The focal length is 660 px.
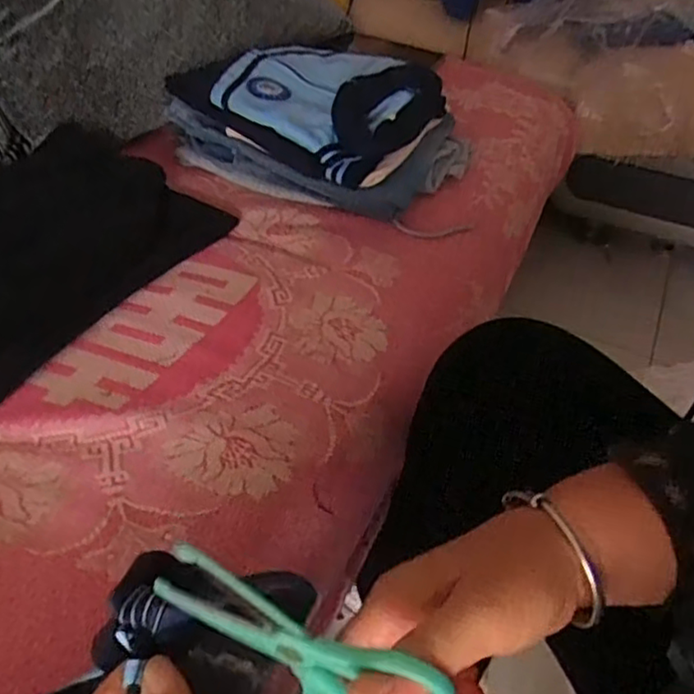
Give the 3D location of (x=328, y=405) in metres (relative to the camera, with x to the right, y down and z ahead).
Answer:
(-0.016, 0.049, 0.575)

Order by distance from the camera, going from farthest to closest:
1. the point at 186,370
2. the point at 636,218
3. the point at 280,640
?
the point at 636,218, the point at 186,370, the point at 280,640

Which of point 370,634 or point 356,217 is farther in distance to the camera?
point 356,217

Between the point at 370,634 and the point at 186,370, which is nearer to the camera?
the point at 370,634

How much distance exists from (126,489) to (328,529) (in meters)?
0.156

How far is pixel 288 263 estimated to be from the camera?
688mm

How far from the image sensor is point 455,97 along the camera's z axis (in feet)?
3.386

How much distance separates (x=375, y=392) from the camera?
59.8 centimetres

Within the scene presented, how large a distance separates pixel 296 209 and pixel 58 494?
0.412 meters

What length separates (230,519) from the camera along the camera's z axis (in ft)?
1.601

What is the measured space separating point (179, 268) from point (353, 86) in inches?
11.92

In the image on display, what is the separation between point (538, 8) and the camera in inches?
44.62

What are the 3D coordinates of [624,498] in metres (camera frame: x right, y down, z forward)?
(0.127, 0.069, 0.310)

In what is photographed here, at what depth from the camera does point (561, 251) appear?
1.424 m

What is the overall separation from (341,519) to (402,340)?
0.188 m

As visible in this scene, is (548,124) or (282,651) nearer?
(282,651)

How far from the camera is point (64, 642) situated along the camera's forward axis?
419mm

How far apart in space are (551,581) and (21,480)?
1.279 ft

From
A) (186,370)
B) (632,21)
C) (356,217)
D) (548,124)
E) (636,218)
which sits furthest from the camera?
(636,218)

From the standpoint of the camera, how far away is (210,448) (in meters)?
0.518

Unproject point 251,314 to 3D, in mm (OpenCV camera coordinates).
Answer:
(-91, -32, 629)

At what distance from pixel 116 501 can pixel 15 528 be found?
0.068 metres

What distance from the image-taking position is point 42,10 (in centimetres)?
75.5
